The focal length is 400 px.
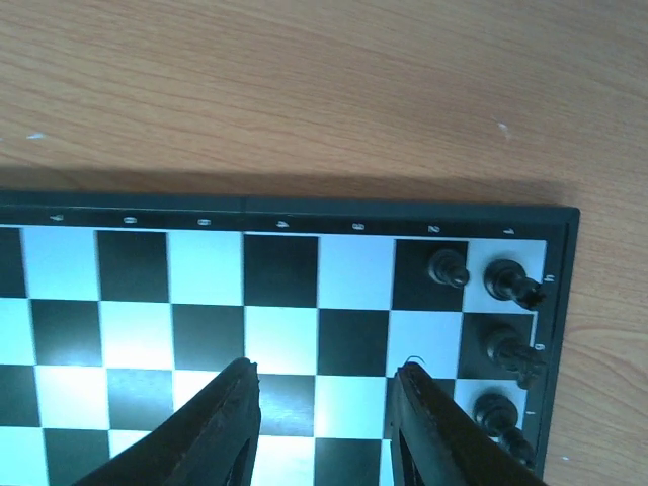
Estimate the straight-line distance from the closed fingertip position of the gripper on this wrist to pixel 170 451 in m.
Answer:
0.048

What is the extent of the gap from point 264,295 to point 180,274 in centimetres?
3.7

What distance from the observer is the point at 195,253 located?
0.170 m

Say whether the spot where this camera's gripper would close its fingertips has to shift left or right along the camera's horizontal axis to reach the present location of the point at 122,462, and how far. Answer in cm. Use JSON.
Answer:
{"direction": "left", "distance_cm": 2.7}

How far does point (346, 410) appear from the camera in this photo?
18.1 centimetres

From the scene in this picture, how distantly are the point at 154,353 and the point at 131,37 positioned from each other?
0.139 meters

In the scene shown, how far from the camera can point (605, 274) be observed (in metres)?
0.186

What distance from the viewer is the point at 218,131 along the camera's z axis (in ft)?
0.577

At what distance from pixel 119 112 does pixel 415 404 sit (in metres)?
0.172

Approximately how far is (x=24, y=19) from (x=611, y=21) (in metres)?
0.250

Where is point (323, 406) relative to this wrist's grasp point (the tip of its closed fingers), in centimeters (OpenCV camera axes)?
(-0.2, 4.1, 8.6)

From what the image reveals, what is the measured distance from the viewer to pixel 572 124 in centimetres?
17.4

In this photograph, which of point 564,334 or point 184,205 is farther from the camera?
point 564,334

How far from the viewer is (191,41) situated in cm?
16.9

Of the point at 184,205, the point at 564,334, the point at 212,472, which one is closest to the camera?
the point at 212,472

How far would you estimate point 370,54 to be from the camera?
170 mm

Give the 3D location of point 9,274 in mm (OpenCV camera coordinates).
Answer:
(-138, 14, 172)

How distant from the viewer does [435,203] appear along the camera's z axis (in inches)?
6.54

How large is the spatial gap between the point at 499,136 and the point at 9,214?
215mm

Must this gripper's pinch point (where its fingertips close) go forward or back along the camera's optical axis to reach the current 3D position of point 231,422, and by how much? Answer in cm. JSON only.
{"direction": "back", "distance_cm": 2.5}

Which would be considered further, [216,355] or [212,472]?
[216,355]

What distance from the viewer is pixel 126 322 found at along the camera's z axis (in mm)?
175

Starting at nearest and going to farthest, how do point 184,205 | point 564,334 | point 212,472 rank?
point 212,472
point 184,205
point 564,334

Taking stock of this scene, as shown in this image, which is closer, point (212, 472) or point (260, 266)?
point (212, 472)

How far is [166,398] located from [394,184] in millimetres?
143

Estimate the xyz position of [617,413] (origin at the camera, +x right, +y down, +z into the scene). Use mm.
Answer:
(148, 87, 199)

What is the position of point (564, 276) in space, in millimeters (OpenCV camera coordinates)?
(103, 15, 169)
